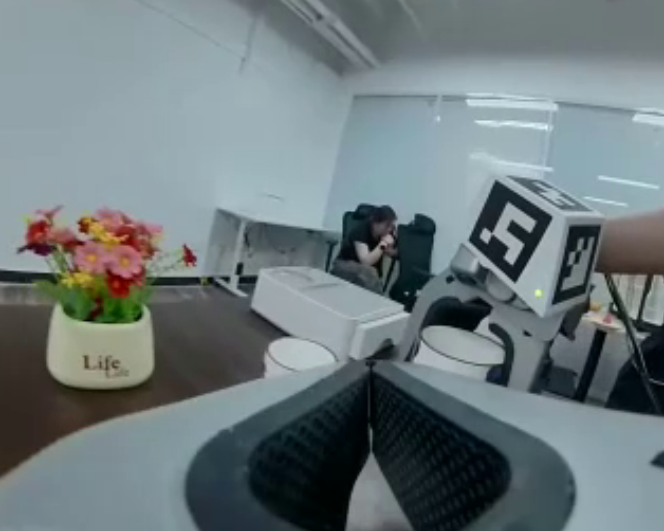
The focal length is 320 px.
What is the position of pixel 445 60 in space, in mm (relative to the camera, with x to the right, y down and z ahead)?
(1146, -2084, 2694)

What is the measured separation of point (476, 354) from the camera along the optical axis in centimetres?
26.3

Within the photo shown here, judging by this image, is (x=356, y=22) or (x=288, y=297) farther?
(x=356, y=22)

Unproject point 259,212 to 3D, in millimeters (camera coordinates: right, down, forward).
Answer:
(-673, -473, 2874)

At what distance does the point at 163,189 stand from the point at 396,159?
7.199 feet

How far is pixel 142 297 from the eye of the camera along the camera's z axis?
0.366 m

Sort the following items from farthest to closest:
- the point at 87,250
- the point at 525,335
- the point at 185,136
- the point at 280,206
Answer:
the point at 280,206 → the point at 185,136 → the point at 87,250 → the point at 525,335

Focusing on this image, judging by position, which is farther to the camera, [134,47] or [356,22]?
[356,22]

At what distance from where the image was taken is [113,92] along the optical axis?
6.106ft

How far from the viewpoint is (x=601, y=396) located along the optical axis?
6.345ft

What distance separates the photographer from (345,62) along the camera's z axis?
134.97 inches

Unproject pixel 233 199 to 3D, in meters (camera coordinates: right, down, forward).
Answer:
(-0.939, -0.601, 2.931)

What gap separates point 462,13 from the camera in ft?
8.283

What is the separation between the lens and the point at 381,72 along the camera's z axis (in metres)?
3.148

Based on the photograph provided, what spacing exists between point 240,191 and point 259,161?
13.88 inches

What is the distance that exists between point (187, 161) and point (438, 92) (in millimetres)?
2475

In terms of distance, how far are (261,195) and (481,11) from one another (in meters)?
2.953

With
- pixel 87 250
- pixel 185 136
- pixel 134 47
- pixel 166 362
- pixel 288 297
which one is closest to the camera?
pixel 87 250

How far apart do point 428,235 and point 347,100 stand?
1.987 m

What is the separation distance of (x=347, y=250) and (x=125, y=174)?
1.886 metres

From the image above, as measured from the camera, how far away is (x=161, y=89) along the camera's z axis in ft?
6.932

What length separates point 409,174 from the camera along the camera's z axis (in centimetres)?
299.5
